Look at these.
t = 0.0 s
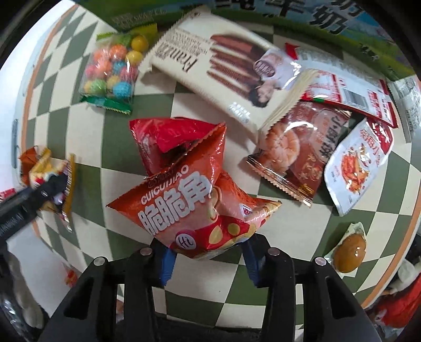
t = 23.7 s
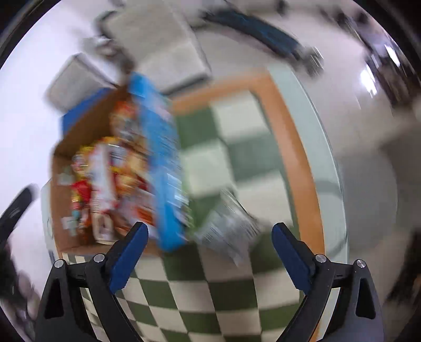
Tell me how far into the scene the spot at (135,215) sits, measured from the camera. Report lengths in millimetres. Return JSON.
{"value_mm": 239}

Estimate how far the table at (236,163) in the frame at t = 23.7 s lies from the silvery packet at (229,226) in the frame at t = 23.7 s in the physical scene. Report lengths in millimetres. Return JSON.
{"value_mm": 101}

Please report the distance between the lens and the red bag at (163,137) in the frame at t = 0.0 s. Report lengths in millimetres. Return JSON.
{"value_mm": 77}

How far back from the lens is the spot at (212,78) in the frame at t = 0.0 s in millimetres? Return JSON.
{"value_mm": 92}

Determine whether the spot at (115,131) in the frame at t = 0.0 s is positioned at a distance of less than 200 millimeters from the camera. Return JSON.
{"value": true}

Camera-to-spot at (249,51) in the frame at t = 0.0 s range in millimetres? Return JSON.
{"value_mm": 85}

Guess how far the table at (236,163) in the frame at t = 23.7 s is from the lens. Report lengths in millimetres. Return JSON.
{"value_mm": 260}

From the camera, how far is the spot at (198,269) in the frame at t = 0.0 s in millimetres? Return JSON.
{"value_mm": 150}

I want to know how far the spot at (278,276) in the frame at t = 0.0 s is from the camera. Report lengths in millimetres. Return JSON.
{"value_mm": 57}

